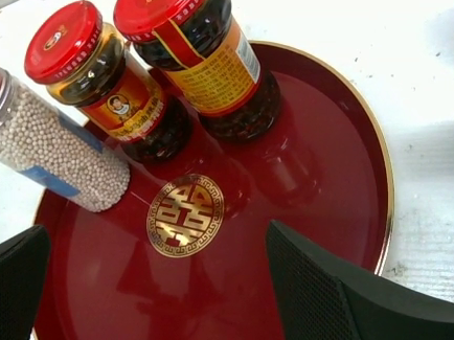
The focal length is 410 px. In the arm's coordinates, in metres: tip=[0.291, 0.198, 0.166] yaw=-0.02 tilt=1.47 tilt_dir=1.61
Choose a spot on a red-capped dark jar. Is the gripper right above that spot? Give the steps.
Red-capped dark jar: pixel (174, 6)
Where the gripper would land: (289, 318)
Error right in the picture ≈ 0.007 m, ignoring height (the point only appears left of the landing spot because of the viewpoint)
Error up in the picture ≈ 0.132 m
Picture right, in the arm's axes = (cos(yaw), sin(yaw)) = (cos(-0.02), sin(-0.02)) = (1.000, -0.020)
Picture up, in the arm's axes = (-sin(yaw), cos(yaw)) = (0.020, 1.000)
Move = error right · picture right + error up · picture up = 0.007 · (1.000, -0.020) + 0.132 · (0.020, 1.000) = (0.010, 0.132) m
New position = tip + move = (0.291, 0.198) + (0.010, 0.132) = (0.301, 0.330) m
Length of the move = √(0.010² + 0.132²) = 0.132 m
Lined up (within 0.02 m)? 0.132 ≥ 0.02, so no
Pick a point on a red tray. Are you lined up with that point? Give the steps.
Red tray: pixel (162, 334)
Where the gripper would land: (289, 318)
Error right in the picture ≈ -0.092 m
Error up in the picture ≈ 0.002 m
Picture right, in the arm's axes = (cos(yaw), sin(yaw)) = (cos(-0.02), sin(-0.02)) = (1.000, -0.020)
Picture up, in the arm's axes = (-sin(yaw), cos(yaw)) = (0.020, 1.000)
Move = error right · picture right + error up · picture up = -0.092 · (1.000, -0.020) + 0.002 · (0.020, 1.000) = (-0.092, 0.004) m
New position = tip + move = (0.291, 0.198) + (-0.092, 0.004) = (0.199, 0.202) m
Length of the move = √((-0.092)² + 0.004²) = 0.092 m
Lined up (within 0.02 m)? 0.092 ≥ 0.02, so no
